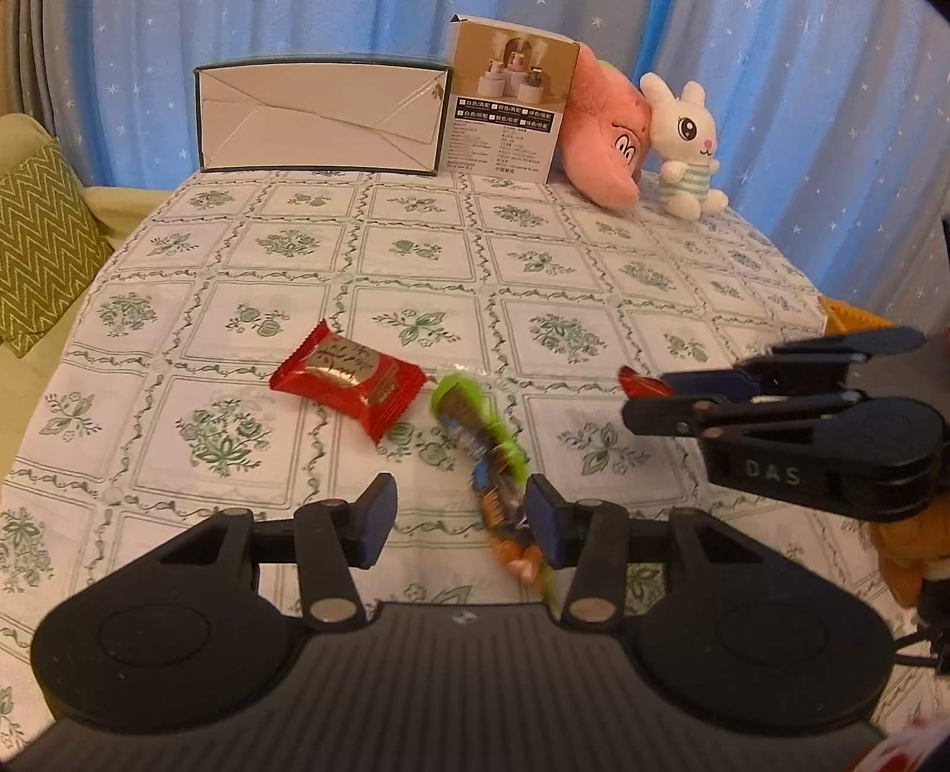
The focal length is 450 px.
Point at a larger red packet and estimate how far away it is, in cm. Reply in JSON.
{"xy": [351, 380], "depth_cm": 19.8}
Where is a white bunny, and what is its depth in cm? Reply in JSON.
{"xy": [686, 148], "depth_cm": 43.5}
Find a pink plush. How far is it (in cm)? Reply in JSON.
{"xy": [606, 148], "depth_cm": 44.1}
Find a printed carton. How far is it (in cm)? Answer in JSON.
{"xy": [511, 130], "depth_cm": 43.8}
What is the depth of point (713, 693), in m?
0.038
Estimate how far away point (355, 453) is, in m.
0.203
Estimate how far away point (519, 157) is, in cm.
46.0
